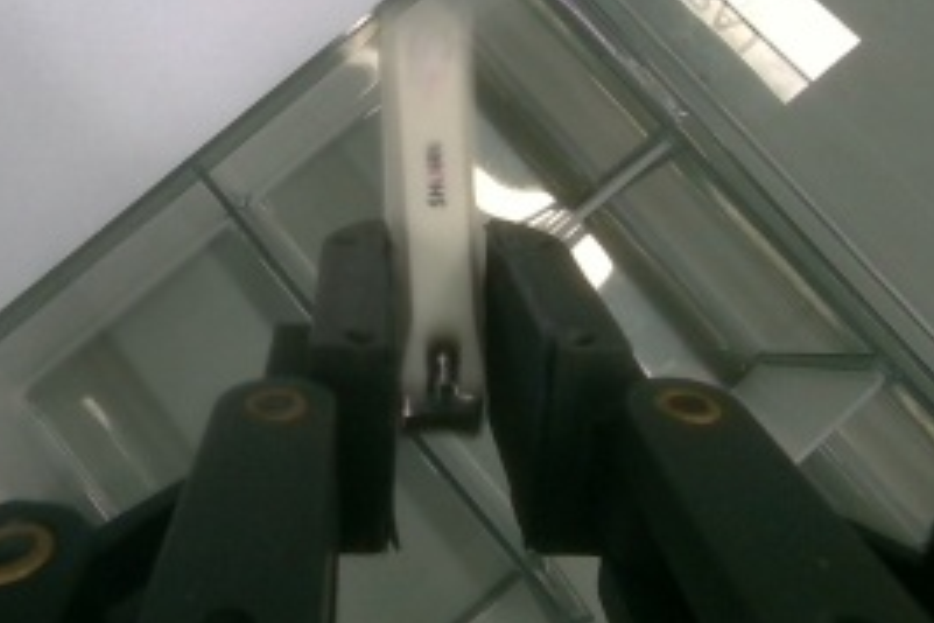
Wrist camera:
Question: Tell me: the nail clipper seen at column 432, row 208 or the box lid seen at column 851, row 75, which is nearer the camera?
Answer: Pretty sure it's the nail clipper.

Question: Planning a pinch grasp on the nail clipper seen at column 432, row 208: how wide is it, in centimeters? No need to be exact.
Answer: Probably around 1 cm.

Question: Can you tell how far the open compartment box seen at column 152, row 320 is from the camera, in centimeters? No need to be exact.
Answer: 16 cm.

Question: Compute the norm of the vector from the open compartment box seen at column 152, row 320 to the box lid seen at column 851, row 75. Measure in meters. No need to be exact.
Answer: Approximately 0.16 m.

